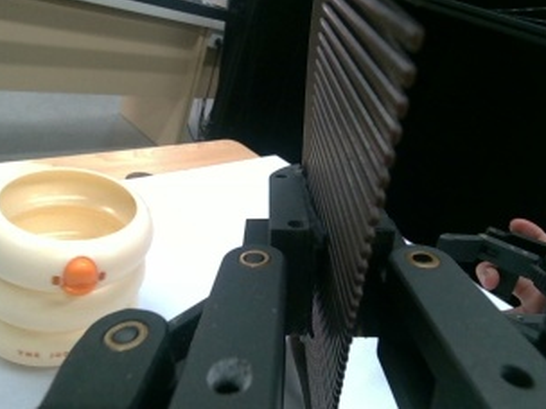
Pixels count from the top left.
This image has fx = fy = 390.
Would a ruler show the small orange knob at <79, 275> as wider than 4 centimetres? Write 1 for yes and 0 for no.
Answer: 0
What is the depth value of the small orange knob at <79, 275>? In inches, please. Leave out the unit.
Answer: 8.2
